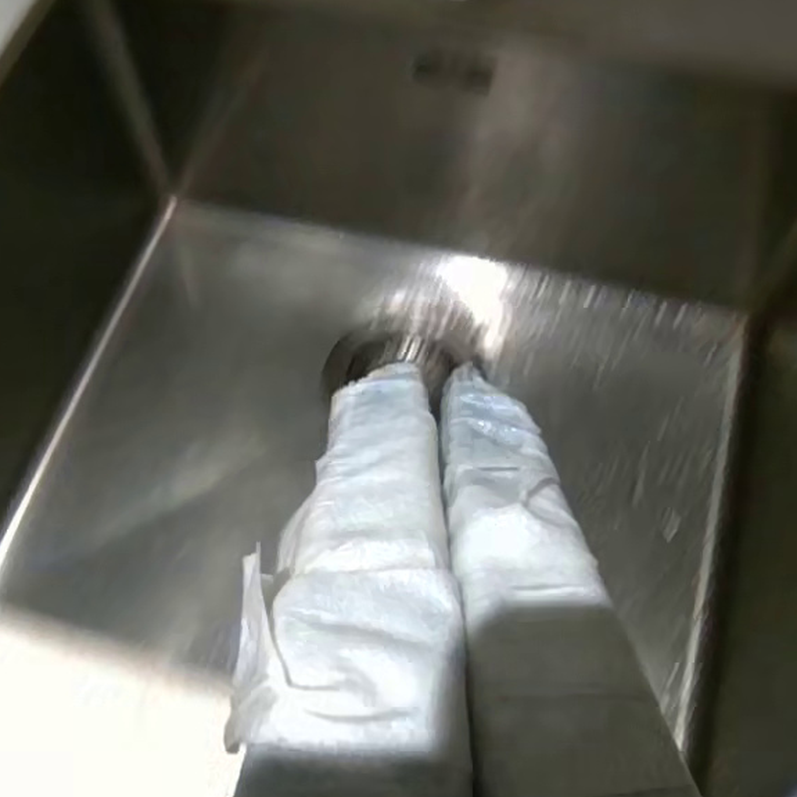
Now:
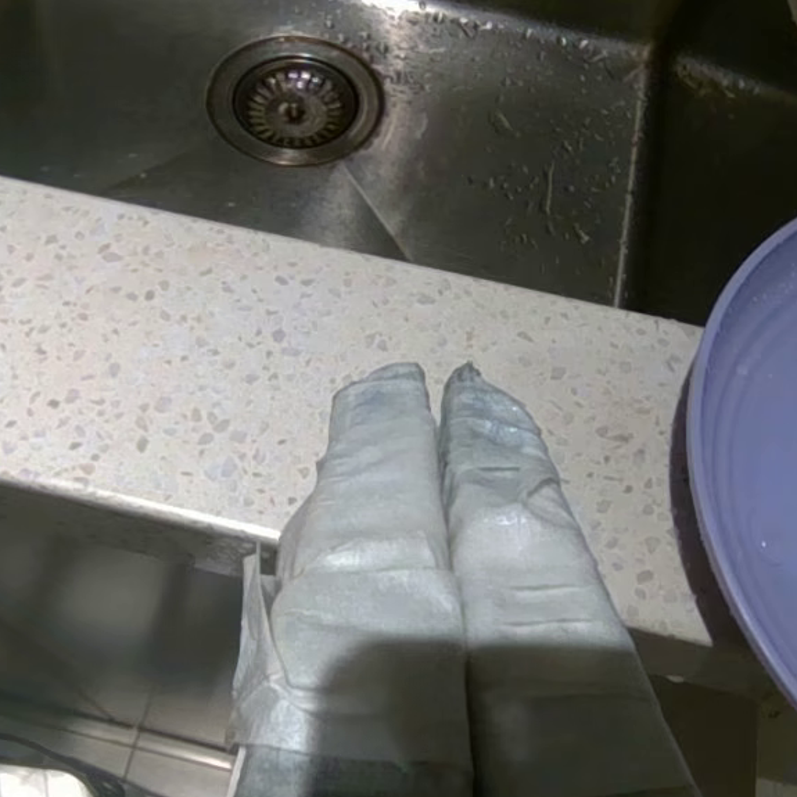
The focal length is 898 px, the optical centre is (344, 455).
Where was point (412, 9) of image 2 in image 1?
[515, 279]
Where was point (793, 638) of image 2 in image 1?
out of view
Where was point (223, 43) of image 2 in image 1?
[338, 319]
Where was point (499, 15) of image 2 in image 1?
[598, 285]
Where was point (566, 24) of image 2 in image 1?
[662, 299]
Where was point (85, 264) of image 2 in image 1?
[219, 761]
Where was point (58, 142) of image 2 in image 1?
[193, 421]
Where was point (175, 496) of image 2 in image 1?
out of view
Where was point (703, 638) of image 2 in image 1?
out of view
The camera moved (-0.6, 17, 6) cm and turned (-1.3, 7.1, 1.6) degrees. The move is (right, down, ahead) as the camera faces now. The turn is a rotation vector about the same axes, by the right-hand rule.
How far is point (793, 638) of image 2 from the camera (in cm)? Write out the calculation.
Match in image 1: out of view, so can't triangulate
Estimated depth ≈ 22.0 cm
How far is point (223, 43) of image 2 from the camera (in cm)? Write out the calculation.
Match in image 1: (338, 319)
Lens distortion: small
Corrected for the turn = (338, 319) rotated by (1.3, -7.1, -1.6) degrees = (222, 299)
Parallax in y = 299 - 43 = 256 px
Pixels from centre = 299 - 455 = -156 px
Depth = (focal length · move down - pixels from centre · move ahead) / parallax = (898 · 17 - (-156) · 6) / 256 = (15266 - (-936)) / 256 = 16202 / 256 = 63.3 cm
